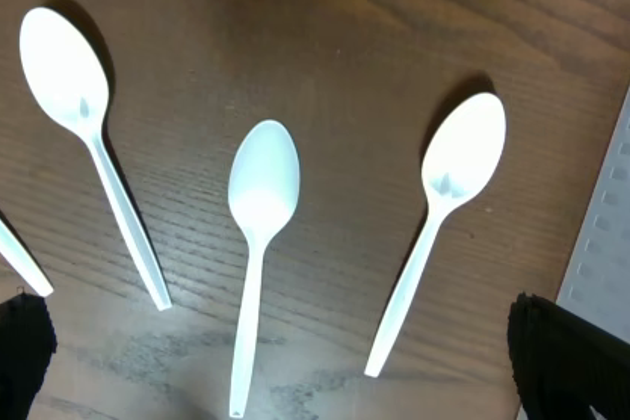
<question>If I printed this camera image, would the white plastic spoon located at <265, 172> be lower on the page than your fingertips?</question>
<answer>no</answer>
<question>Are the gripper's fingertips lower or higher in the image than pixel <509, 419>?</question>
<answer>higher</answer>
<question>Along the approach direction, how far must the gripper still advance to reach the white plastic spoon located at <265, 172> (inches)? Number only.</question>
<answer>6.1</answer>
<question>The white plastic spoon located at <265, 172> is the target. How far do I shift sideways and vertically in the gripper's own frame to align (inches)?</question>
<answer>left: 0.2; down: 2.1</answer>
